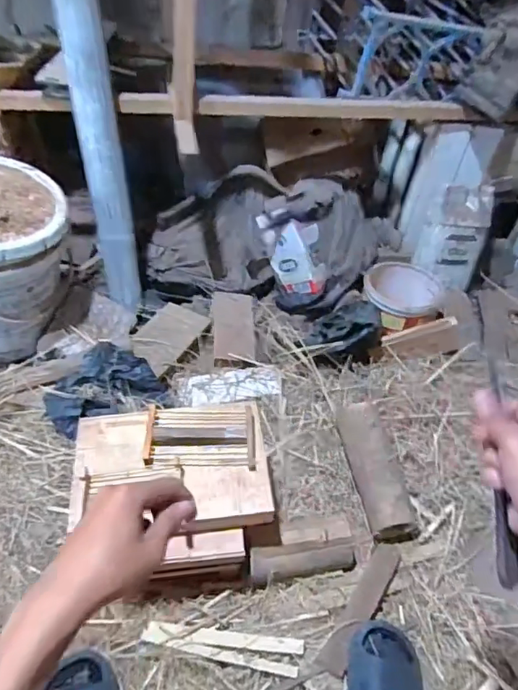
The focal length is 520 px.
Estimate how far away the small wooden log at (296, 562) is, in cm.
87.1
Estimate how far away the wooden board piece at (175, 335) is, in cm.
120.8
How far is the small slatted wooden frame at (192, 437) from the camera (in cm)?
83.6
